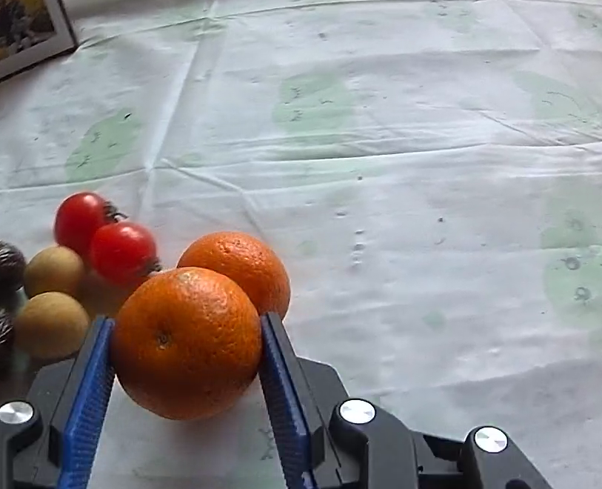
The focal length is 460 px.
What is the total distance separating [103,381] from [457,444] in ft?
0.26

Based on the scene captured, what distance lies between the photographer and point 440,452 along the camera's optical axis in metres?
0.08

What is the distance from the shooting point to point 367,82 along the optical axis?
0.842 ft

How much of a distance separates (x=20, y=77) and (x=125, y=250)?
0.29m

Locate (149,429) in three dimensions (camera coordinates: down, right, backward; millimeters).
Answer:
(64, -48, -140)

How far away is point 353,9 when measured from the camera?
325mm

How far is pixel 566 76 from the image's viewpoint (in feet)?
0.81

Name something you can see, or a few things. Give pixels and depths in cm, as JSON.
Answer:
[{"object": "round table", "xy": [450, 181], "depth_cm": 20.0}]

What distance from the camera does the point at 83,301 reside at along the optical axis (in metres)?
0.17

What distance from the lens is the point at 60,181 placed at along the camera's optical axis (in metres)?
0.23

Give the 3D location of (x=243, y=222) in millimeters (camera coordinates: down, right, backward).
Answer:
(-9, -25, -196)

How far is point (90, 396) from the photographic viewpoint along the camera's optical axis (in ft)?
0.28

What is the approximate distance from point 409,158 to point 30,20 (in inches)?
13.89

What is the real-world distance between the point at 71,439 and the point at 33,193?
20.4 centimetres

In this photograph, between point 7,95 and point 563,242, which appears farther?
point 7,95

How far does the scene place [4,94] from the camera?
31.7cm

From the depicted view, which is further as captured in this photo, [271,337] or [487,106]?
[487,106]

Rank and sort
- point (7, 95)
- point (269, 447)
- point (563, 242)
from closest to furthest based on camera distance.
point (269, 447) → point (563, 242) → point (7, 95)
